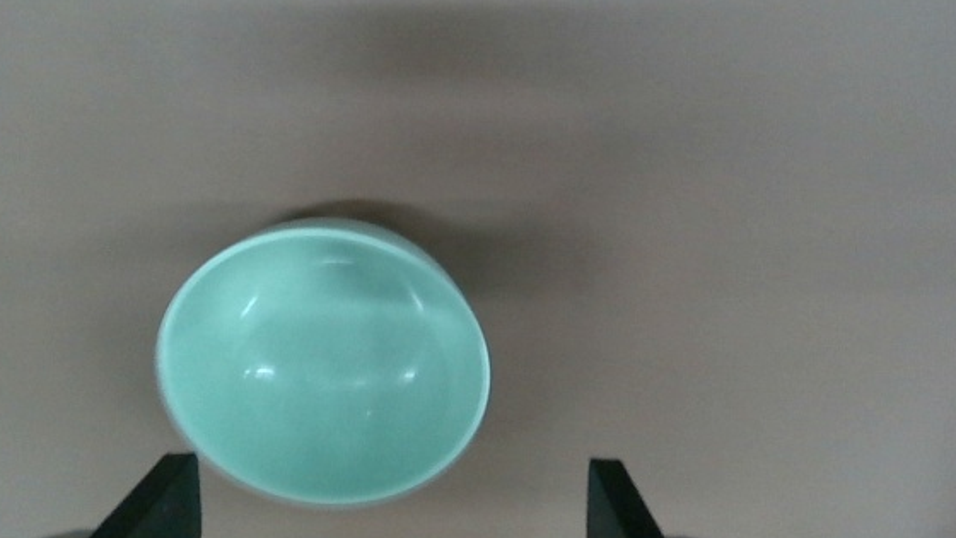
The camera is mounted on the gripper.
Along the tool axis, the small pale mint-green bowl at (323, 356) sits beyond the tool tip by 15.2 centimeters.
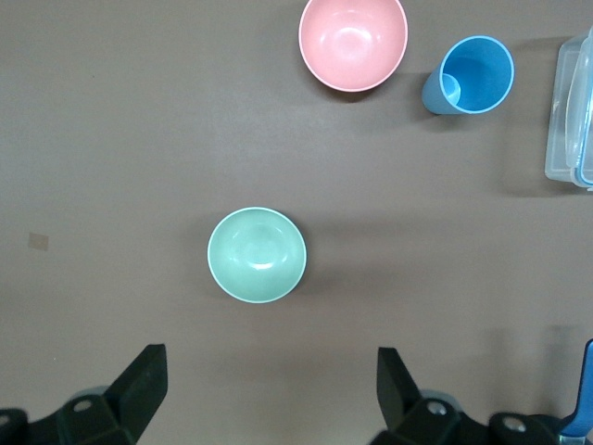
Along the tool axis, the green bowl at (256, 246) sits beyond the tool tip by 37.6 centimeters.
